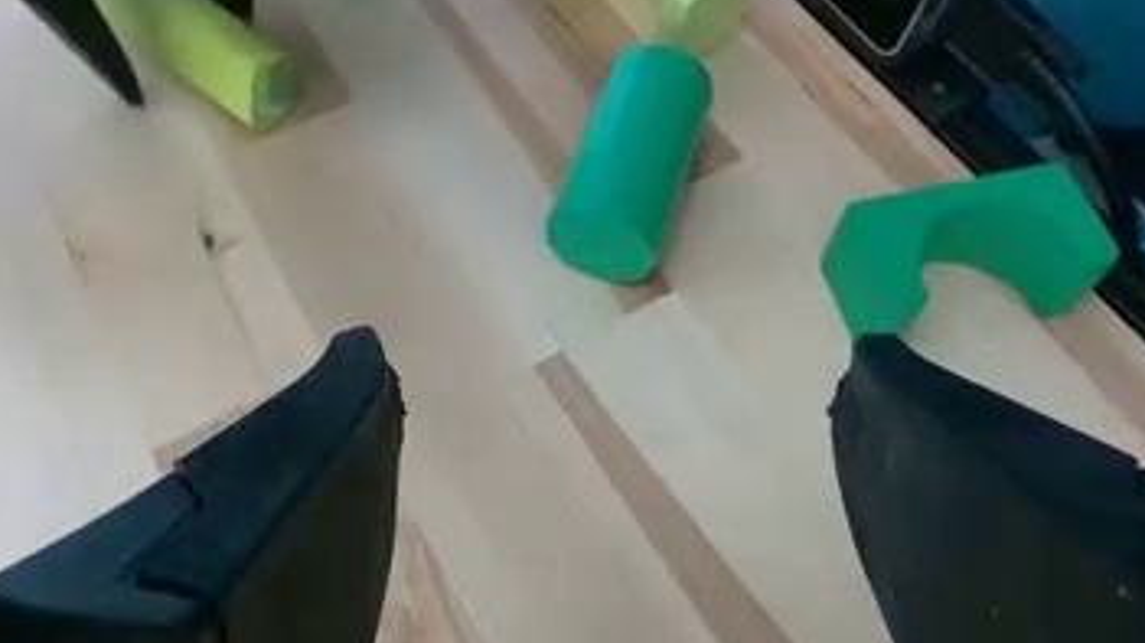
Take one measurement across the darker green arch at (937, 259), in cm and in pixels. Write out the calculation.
True span: about 6.8 cm
Opposite edges: (825, 280), (1108, 228)
Span in pixels = sqrt((1108 - 825)^2 + (280 - 228)^2) = 288 px
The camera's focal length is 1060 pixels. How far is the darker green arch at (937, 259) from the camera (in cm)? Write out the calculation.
Depth = focal length * true span / span in pixels = 1060 * 6.8 / 288 = 25.0 cm
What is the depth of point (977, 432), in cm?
8.1
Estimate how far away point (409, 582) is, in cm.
23.2
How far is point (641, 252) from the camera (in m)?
0.263
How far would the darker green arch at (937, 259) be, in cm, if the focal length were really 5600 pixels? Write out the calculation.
Depth = focal length * true span / span in pixels = 5600 * 6.8 / 288 = 132.2 cm
